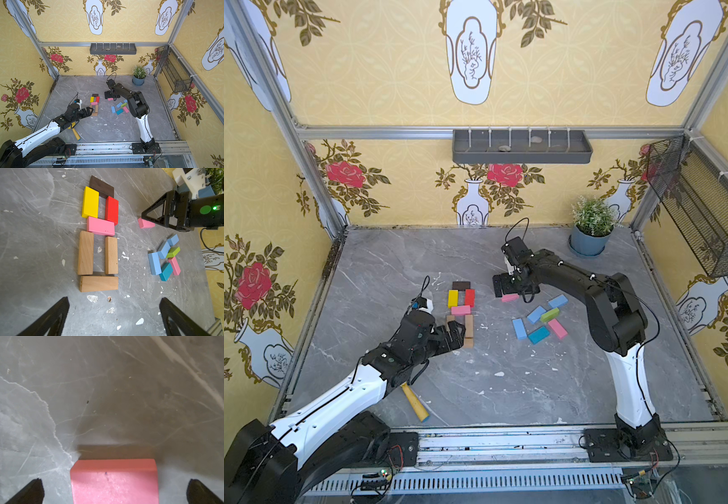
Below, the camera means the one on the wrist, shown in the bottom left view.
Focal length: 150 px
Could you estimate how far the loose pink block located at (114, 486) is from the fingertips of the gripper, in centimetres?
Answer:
0.9 centimetres.
